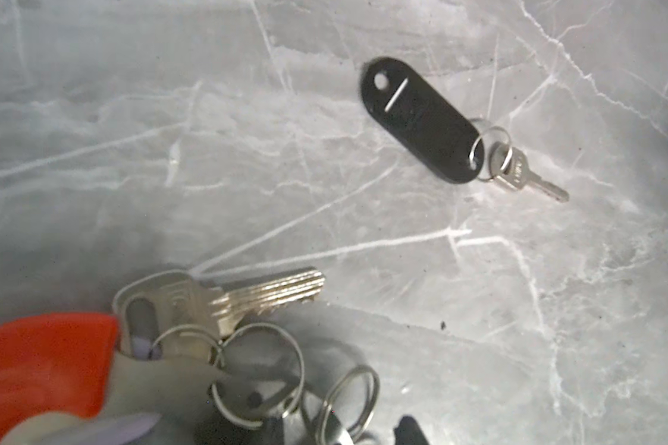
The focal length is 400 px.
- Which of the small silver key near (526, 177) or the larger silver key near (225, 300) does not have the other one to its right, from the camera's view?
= the small silver key
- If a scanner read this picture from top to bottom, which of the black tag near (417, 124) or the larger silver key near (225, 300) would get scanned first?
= the black tag
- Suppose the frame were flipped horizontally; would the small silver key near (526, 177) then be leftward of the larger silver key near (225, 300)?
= yes
